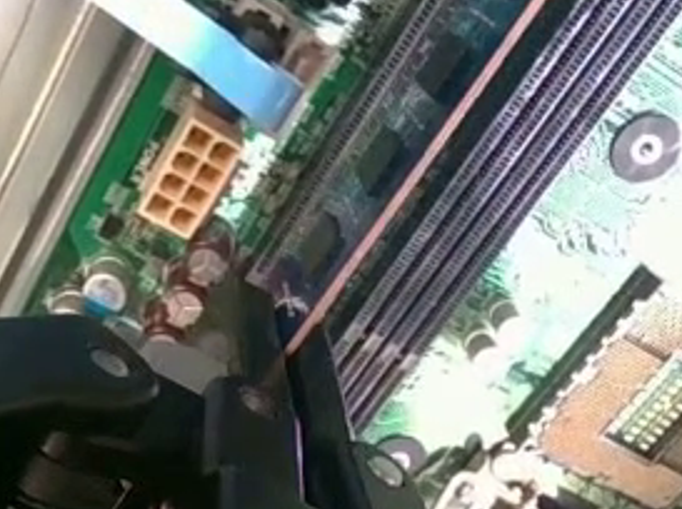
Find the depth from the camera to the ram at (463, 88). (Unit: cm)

16.3 cm

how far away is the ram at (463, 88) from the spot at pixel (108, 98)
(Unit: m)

0.059 m

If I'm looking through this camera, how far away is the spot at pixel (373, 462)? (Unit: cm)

12.6 cm

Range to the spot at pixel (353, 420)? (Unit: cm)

18.7 cm

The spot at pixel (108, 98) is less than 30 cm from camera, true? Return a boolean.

true

